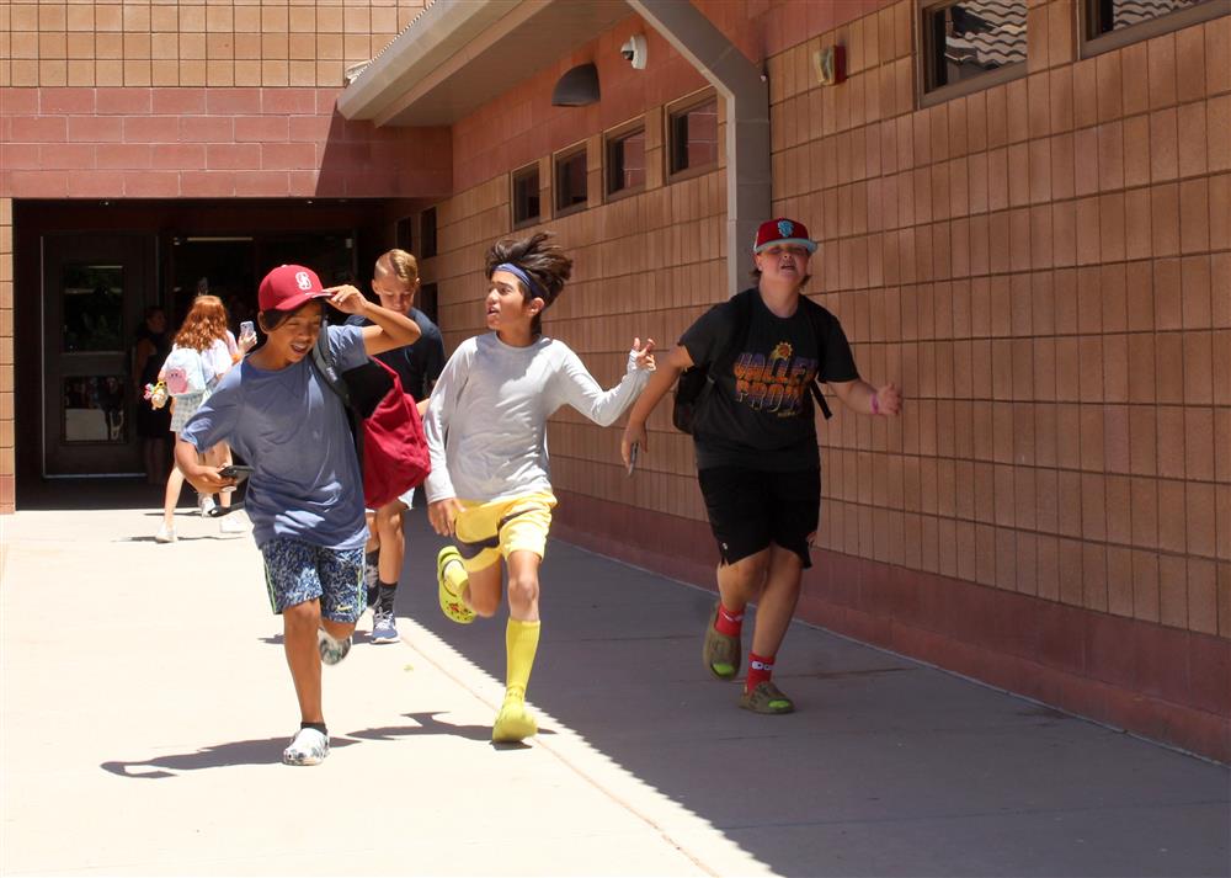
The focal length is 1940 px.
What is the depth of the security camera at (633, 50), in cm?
1225.8
